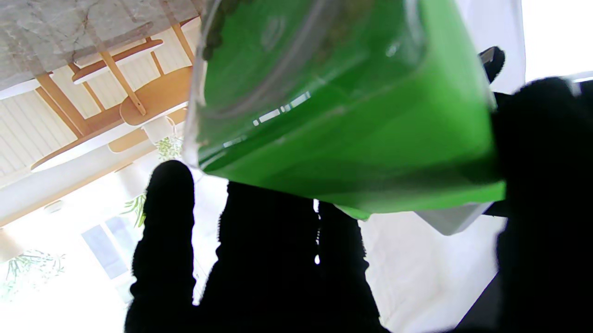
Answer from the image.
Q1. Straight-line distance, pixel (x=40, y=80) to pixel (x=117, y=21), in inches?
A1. 7.0

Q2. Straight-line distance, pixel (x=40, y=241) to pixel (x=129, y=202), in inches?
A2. 5.6

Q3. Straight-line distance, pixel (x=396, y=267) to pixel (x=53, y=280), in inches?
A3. 27.8

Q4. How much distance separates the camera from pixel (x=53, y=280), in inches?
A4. 15.9

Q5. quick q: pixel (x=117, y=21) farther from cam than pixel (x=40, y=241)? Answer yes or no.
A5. No

